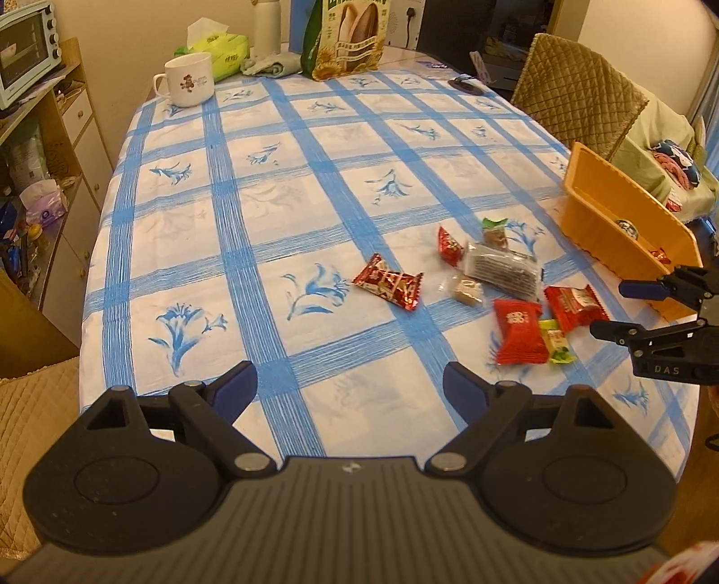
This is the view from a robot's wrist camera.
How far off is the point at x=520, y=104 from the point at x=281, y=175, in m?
approx. 1.000 meters

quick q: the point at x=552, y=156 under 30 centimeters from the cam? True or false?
false

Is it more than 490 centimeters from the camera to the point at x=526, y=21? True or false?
false

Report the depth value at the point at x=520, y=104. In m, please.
approx. 0.925 meters

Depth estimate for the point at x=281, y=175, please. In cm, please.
approx. 35.9 centimeters

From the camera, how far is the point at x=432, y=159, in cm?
approx. 41.2 centimeters

